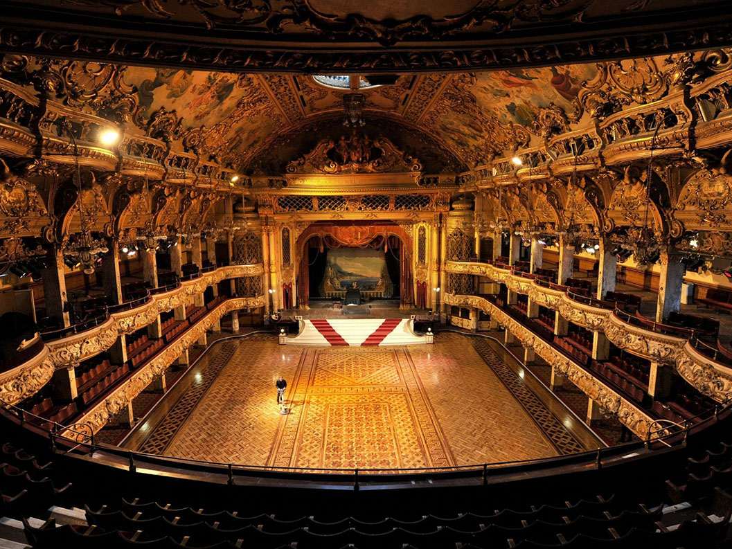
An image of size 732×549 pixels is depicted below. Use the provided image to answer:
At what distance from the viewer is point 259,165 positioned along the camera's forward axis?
20.4 metres

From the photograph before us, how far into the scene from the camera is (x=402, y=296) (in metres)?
22.1

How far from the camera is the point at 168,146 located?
12005 millimetres

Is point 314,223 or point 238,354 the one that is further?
point 314,223

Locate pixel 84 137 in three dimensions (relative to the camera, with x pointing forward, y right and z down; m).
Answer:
(8.41, -5.92, -2.89)

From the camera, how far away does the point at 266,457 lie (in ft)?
32.8

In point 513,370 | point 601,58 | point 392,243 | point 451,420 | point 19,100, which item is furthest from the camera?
point 392,243

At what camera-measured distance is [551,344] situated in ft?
44.1

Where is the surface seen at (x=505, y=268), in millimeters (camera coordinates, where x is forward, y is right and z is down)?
(17759, 6326, -245)

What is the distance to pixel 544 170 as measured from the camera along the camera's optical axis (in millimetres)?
11811

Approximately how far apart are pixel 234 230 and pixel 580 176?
50.9 feet

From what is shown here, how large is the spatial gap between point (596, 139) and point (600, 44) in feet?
28.6

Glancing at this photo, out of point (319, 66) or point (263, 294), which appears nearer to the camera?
point (319, 66)

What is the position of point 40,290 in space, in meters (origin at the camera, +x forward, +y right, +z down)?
(15.15, -12.33, 0.61)

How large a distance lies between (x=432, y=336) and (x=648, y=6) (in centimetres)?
1741

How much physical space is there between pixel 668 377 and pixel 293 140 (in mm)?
18123

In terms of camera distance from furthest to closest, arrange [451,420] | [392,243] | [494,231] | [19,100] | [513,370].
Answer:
[392,243] > [494,231] > [513,370] > [451,420] > [19,100]

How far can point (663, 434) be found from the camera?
26.5 feet

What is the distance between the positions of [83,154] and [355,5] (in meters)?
7.91

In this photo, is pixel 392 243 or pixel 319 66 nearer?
pixel 319 66

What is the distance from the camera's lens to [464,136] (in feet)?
57.3

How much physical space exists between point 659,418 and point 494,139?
10.9m

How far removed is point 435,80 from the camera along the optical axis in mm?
13790
